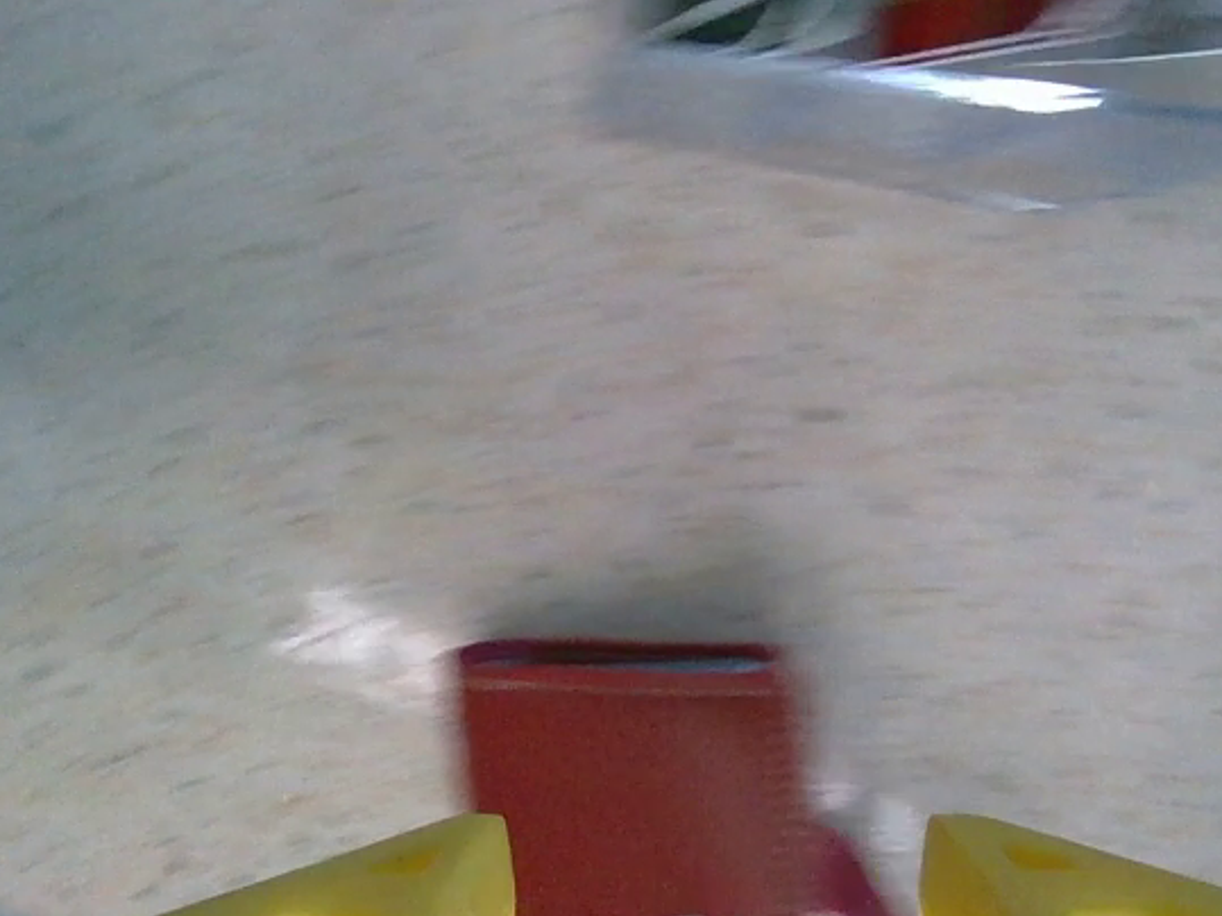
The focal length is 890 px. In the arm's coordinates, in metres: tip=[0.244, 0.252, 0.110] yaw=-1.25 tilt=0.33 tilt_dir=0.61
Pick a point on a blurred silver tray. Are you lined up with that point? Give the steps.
Blurred silver tray: pixel (994, 112)
Spot straight below the gripper: (751, 659)
Offset right in the picture ≈ 0.045 m
Offset up in the picture ≈ 0.102 m
Picture right, in the arm's axes = (cos(yaw), sin(yaw)) = (cos(-1.25), sin(-1.25)) = (0.315, -0.949)
Picture up, in the arm's axes = (-sin(yaw), cos(yaw)) = (0.949, 0.315)
Move = offset right · picture right + offset up · picture up = 0.045 · (0.315, -0.949) + 0.102 · (0.949, 0.315) = (0.111, -0.011) m
Goal = tip + move = (0.244, 0.252) + (0.111, -0.011) = (0.355, 0.241) m
Length of the move = √(0.111² + (-0.011)²) = 0.112 m
Lined up (within 0.02 m)? 0.112 ≥ 0.02, so no
